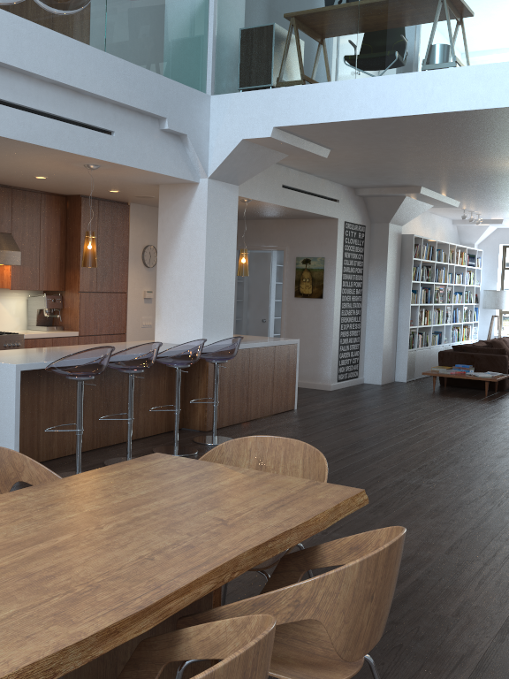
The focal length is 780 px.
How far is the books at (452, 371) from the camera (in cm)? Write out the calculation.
Edges: (435, 370), (466, 372)
True span ≈ 48.3 cm
Apparent span = √((466 − 435)² + (372 − 370)²) = 31 px
Depth = focal length × true span ÷ apparent span = 780 × 48.3 ÷ 31 = 1215.3 cm
